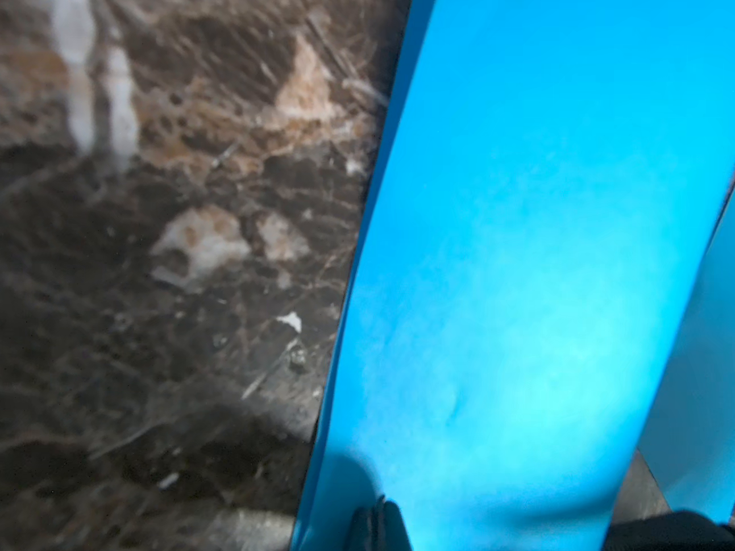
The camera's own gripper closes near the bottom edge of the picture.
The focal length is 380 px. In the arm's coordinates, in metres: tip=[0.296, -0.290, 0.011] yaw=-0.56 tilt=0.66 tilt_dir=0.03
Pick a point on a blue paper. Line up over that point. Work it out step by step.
Blue paper: pixel (580, 92)
Where the gripper would land: (363, 514)
Offset right in the picture: about 0.045 m
Offset up in the picture: about 0.097 m
Picture right, in the arm's axes = (cos(yaw), sin(yaw)) = (cos(-0.56), sin(-0.56)) = (0.847, -0.531)
Picture up, in the arm's axes = (-sin(yaw), cos(yaw)) = (0.531, 0.847)
Move = offset right * picture right + offset up * picture up = 0.045 * (0.847, -0.531) + 0.097 * (0.531, 0.847) = (0.090, 0.058) m
Target = tip + move = (0.296, -0.290) + (0.090, 0.058) = (0.386, -0.232) m
Length of the move = sqrt(0.090^2 + 0.058^2) = 0.107 m
Lined up before the move (within 0.02 m)? 0.107 >= 0.02, so no
